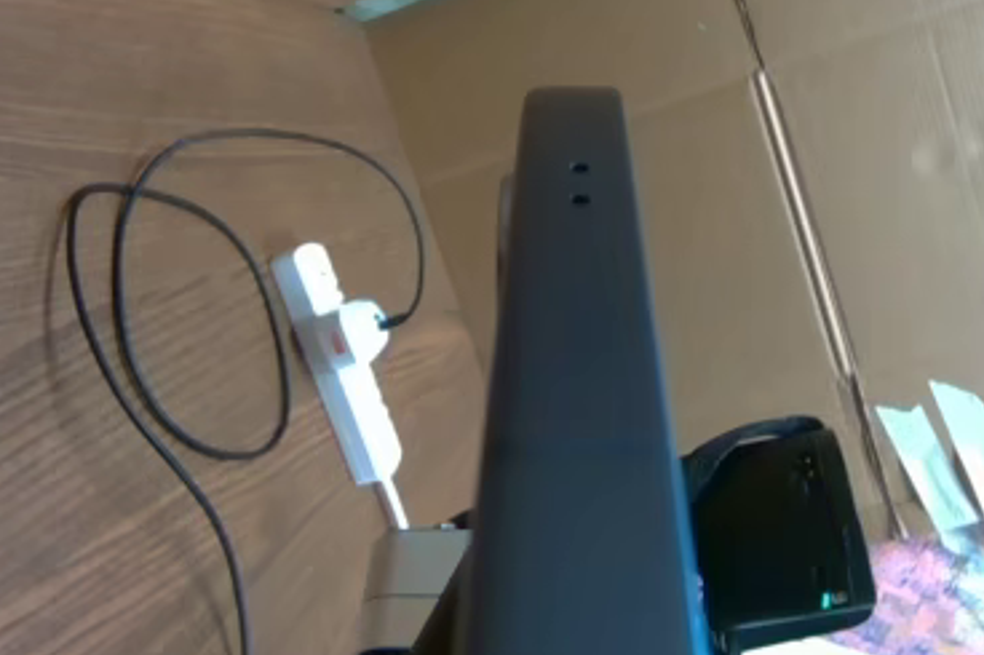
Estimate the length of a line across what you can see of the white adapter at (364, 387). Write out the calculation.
Physical size ~ 20.7 cm
Opposite edges: (307, 243), (396, 467)
Size in the image = sqrt((396 - 307)**2 + (467 - 243)**2) = 241 px
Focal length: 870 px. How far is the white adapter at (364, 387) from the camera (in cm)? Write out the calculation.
Depth = focal length * physical size / size in the image = 870 * 20.7 / 241 = 74.7 cm
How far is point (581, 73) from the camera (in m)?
1.048
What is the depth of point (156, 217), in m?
0.586
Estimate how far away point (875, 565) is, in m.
1.095
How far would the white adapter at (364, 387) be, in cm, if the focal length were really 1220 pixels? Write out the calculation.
Depth = focal length * physical size / size in the image = 1220 * 20.7 / 241 = 104.8 cm
